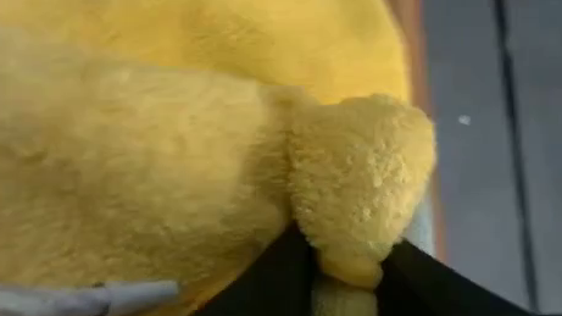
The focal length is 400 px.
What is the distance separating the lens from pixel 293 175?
3.50 inches

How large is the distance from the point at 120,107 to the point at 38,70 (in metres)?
0.018

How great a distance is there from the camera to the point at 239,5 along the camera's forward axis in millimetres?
112

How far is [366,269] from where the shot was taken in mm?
74

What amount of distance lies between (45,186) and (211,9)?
6.1cm

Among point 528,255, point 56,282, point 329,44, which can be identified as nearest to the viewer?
point 56,282

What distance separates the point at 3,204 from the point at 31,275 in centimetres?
1.5

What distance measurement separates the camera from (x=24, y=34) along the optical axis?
3.48 inches

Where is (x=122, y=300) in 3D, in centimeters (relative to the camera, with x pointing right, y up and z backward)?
(-3.1, -2.8, -7.9)

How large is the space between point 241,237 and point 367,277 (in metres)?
0.030

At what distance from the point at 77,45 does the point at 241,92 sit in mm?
38

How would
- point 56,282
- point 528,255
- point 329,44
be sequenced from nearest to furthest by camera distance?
point 56,282 → point 329,44 → point 528,255

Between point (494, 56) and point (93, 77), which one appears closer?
point (93, 77)

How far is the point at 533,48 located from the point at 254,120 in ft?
6.186

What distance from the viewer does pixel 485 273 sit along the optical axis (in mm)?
1269

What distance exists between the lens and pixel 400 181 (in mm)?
76

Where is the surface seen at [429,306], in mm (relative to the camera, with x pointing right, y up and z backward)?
(23, -23, -60)

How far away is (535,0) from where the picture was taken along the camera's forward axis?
165.7 centimetres

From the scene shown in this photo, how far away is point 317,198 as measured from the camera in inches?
3.17

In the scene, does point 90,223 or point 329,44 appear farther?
point 329,44

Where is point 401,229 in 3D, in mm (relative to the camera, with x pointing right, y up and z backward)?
(24, -14, -77)

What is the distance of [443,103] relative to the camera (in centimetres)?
135.2
